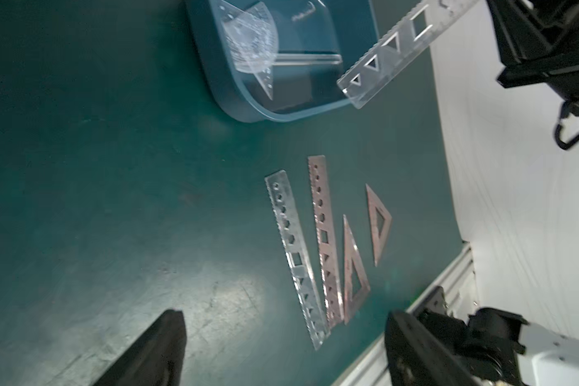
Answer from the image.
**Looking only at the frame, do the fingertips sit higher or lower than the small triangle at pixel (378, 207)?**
Lower

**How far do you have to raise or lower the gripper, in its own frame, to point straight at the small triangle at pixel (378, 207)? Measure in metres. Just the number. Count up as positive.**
-0.163

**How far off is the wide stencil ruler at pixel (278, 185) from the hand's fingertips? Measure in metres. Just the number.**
0.230

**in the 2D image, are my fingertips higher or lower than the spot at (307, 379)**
Higher

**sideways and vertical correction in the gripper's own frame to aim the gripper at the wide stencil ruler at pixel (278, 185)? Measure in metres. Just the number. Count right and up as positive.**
[-0.010, -0.071]

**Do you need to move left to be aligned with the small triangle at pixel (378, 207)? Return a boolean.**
False

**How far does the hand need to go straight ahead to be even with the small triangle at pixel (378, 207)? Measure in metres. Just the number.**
0.312

